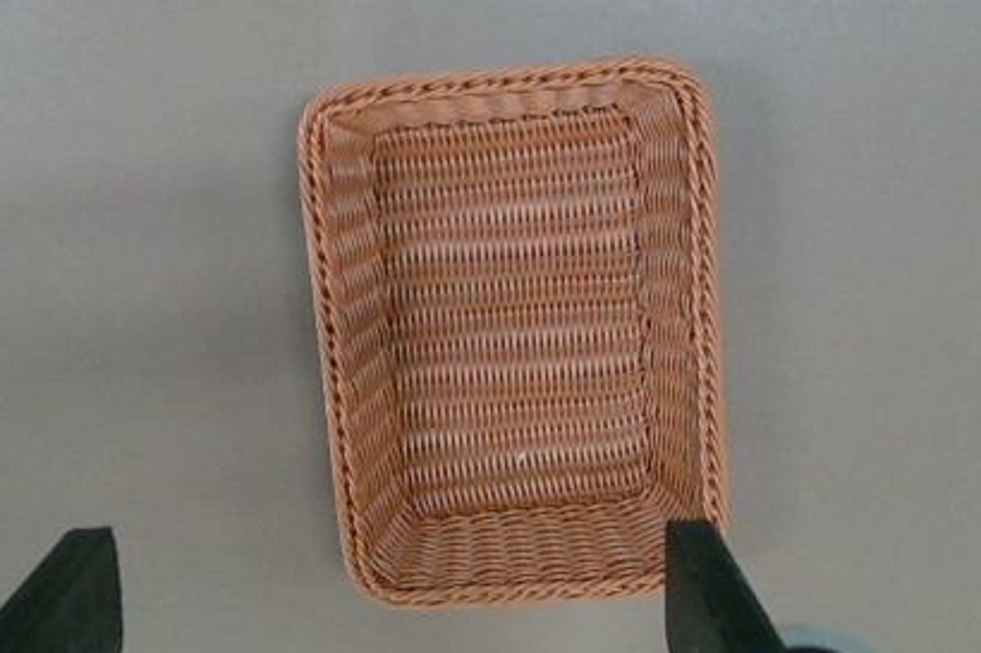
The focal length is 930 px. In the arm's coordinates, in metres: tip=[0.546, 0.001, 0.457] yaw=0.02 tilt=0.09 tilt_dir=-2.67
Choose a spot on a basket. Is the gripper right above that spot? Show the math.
Basket: pixel (510, 223)
Going straight down, the gripper lands at: (485, 188)
Error right in the image ≈ 0.017 m
Error up in the image ≈ -0.023 m
Image right, in the arm's axes = (cos(yaw), sin(yaw)) = (cos(0.02), sin(0.02)) = (1.000, 0.020)
Image up, in the arm's axes = (-sin(yaw), cos(yaw)) = (-0.020, 1.000)
Move = error right × image right + error up × image up = 0.017 × (1.000, 0.020) + (-0.023) × (-0.020, 1.000) = (0.017, -0.023) m
Target = tip + move = (0.546, 0.001) + (0.017, -0.023) = (0.563, -0.022) m
Length of the move = √(0.017² + (-0.023)²) = 0.029 m
Lined up (within 0.02 m)? 0.029 ≥ 0.02, so no
